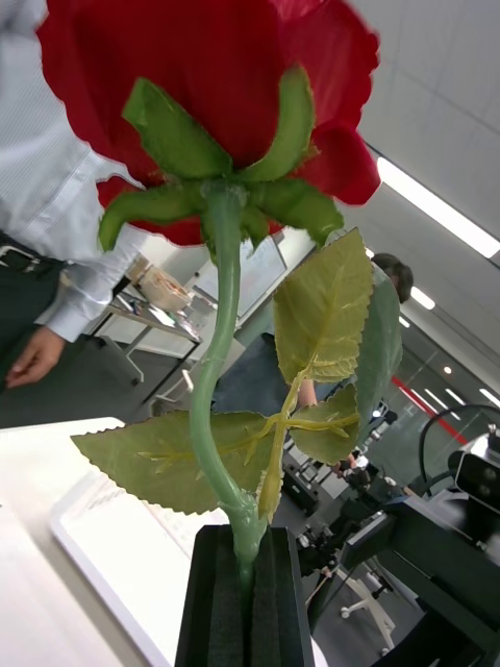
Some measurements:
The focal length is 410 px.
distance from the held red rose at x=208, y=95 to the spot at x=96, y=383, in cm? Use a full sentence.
distance from the held red rose at x=208, y=95 to the spot at x=96, y=383 is roughly 318 centimeters
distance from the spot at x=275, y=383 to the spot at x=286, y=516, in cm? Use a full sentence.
distance from the spot at x=275, y=383 to the spot at x=286, y=516 is roughly 303 centimeters
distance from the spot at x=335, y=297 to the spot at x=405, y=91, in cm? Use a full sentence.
distance from the spot at x=335, y=297 to the spot at x=405, y=91 is roughly 333 centimeters
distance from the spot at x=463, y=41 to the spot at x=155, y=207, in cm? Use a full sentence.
distance from the spot at x=463, y=41 to the spot at x=155, y=207 is roughly 287 centimeters
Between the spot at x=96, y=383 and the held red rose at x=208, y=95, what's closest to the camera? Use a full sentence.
Out of the spot at x=96, y=383 and the held red rose at x=208, y=95, closest to the camera is the held red rose at x=208, y=95.
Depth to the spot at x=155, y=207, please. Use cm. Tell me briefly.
The scene depth at the spot at x=155, y=207 is 10 centimeters.
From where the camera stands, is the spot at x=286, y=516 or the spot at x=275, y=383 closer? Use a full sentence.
Of the two, the spot at x=286, y=516 and the spot at x=275, y=383, the one nearest the camera is the spot at x=275, y=383.
